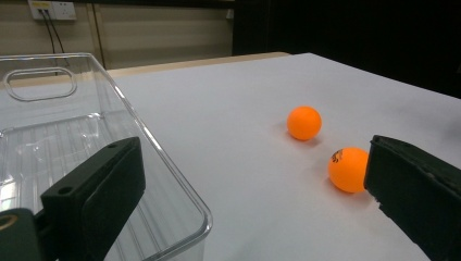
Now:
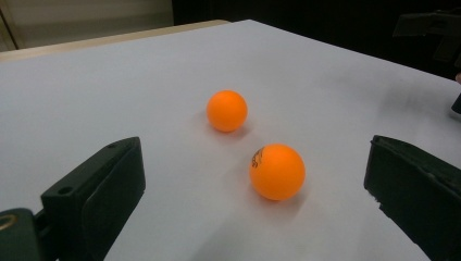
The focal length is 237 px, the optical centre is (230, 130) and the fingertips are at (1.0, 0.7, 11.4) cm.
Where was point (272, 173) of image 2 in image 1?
[350, 167]
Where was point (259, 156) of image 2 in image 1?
[339, 154]
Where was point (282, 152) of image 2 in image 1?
[358, 153]
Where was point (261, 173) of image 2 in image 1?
[340, 167]
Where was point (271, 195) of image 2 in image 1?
[346, 187]
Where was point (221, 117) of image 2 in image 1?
[299, 127]
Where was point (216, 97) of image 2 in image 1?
[297, 110]
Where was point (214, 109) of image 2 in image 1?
[294, 120]
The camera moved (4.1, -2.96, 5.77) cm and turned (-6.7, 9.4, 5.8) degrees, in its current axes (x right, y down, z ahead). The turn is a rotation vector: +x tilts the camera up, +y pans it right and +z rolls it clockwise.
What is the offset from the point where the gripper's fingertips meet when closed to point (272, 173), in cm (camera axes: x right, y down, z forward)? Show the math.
Match in image 1: (350, 167)
Lens distortion: small
Corrected for the turn = (350, 167) rotated by (6.7, -9.4, -5.8) degrees = (305, 128)
Disparity in y = 128 - 173 = -45 px
Pixels from centre = 128 - 130 = -2 px
Depth = (focal length * move down - pixels from centre * move ahead) / disparity = (237 * (-2.96) - (-2) * 5.77) / (-45) = (-701.52 - (-11.54)) / (-45) = -689.98 / (-45) = 15.3 cm
Right of the camera = (x - centre x) * depth / focal length = (272 - 230) * 15.3 / 237 = 2.7 cm
Down from the camera = (y - centre y) * depth / focal length = (173 - 130) * 15.3 / 237 = 2.8 cm
From the fingertips = (right, down, depth) - fingertips = (2.7, 2.8, 15.3) - (1.0, 0.7, 11.4) = (1.7, 2.1, 3.9) cm
If I closed now, would that point be between the fingertips? no
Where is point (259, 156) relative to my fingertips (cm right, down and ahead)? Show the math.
Match in image 1: (339, 154)
Lens distortion: small
Corrected for the turn = (339, 154) rotated by (6.7, -9.4, -5.8) degrees = (295, 117)
Disparity in y = 117 - 156 = -39 px
Pixels from centre = 117 - 130 = -13 px
Depth = (focal length * move down - pixels from centre * move ahead) / disparity = (237 * (-2.96) - (-13) * 5.77) / (-39) = (-701.52 - (-75.01)) / (-39) = -626.51 / (-39) = 16.1 cm
Right of the camera = (x - centre x) * depth / focal length = (259 - 230) * 16.1 / 237 = 2.0 cm
Down from the camera = (y - centre y) * depth / focal length = (156 - 130) * 16.1 / 237 = 1.8 cm
From the fingertips = (right, down, depth) - fingertips = (2.0, 1.8, 16.1) - (1.0, 0.7, 11.4) = (1.0, 1.1, 4.7) cm
If I closed now, would that point be between the fingertips? no
